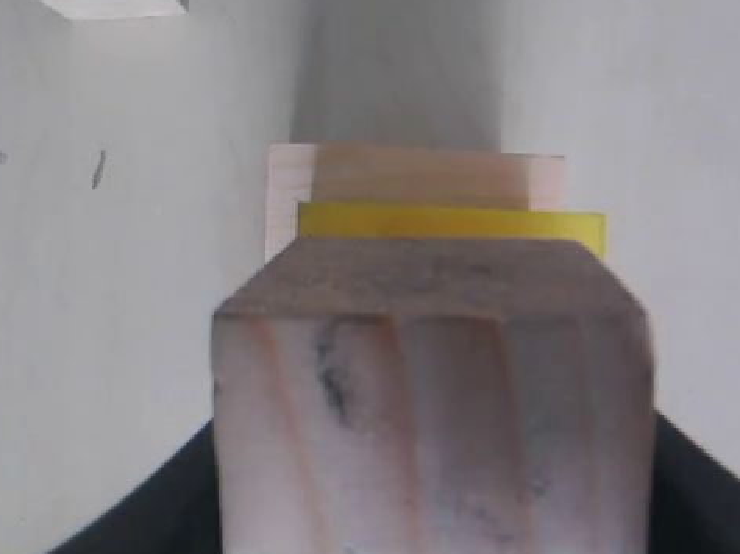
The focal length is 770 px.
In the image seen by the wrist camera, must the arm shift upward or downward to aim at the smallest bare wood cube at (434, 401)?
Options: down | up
up
